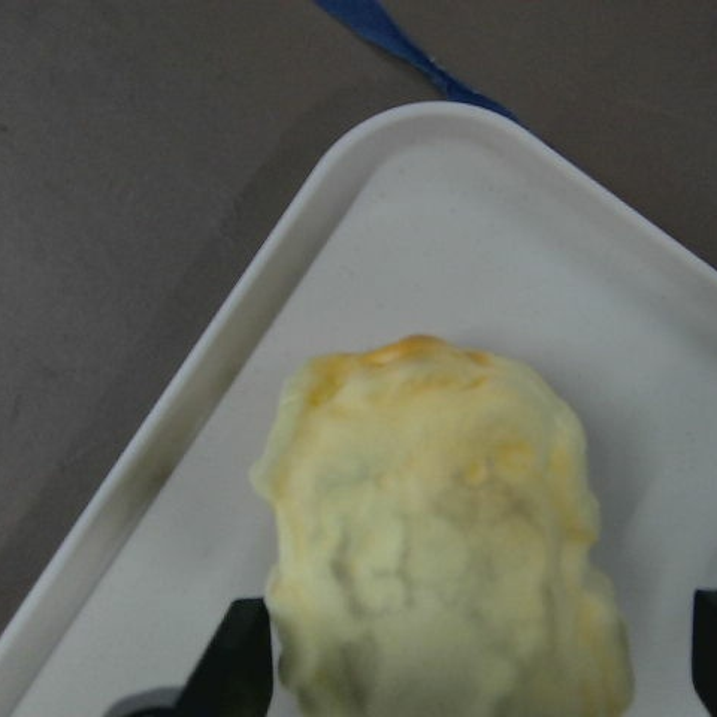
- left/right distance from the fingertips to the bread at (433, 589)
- left by 11 mm
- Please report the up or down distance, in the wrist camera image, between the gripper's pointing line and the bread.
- up by 19 mm
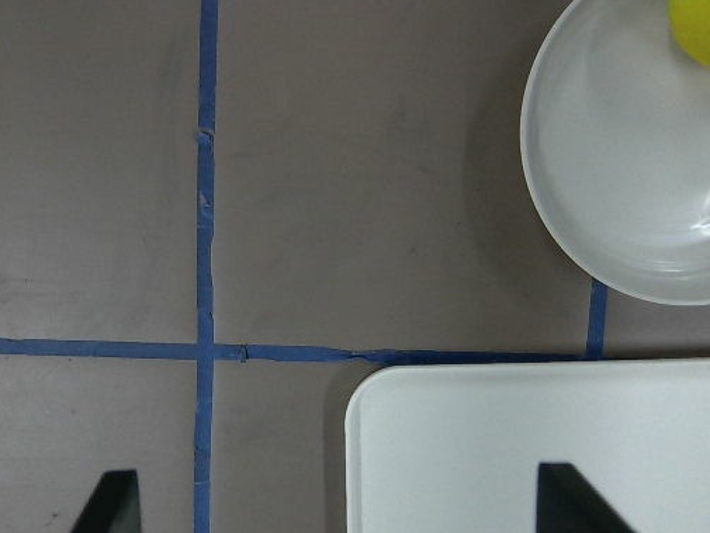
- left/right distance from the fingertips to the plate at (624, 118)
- right by 187 mm
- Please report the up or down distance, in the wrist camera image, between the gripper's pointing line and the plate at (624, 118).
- up by 111 mm
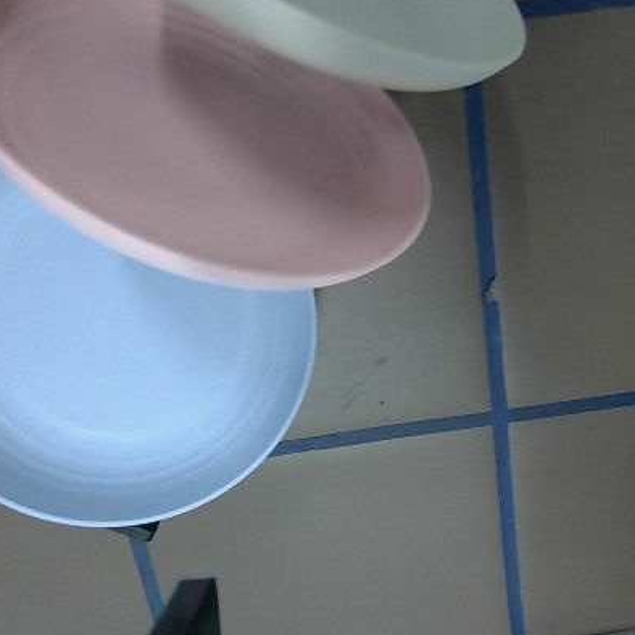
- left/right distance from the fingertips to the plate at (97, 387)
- left by 166 mm
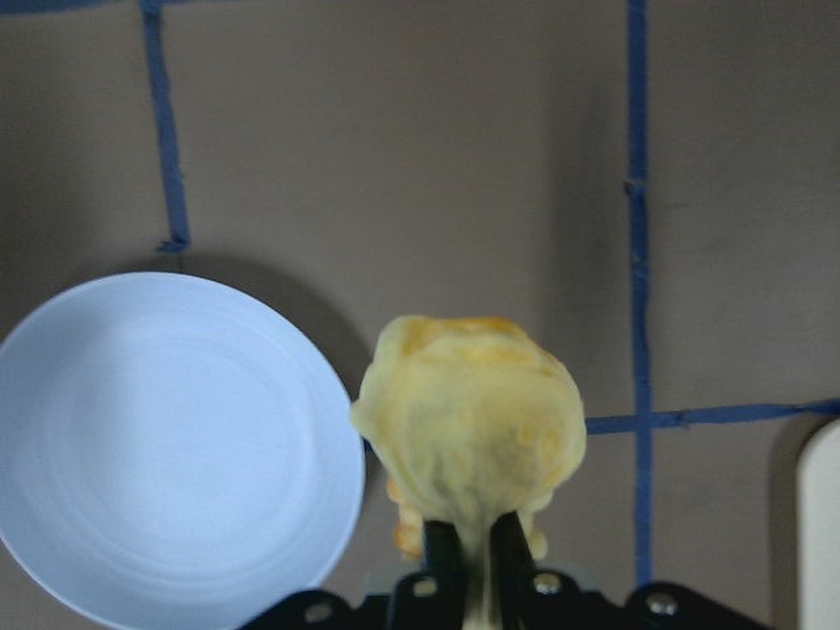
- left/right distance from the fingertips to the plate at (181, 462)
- left by 143 mm
